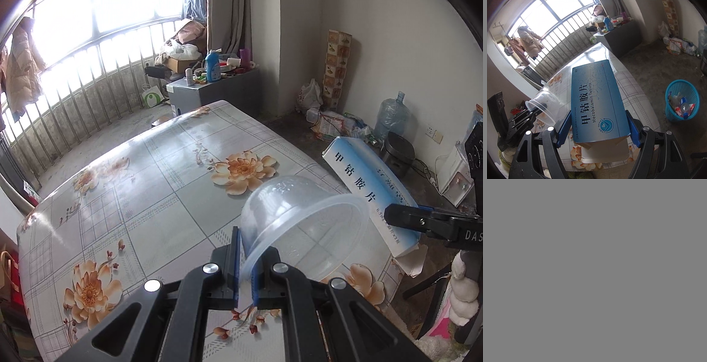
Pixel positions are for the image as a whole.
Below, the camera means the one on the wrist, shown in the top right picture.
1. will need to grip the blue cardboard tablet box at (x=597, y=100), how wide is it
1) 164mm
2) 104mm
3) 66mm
3)
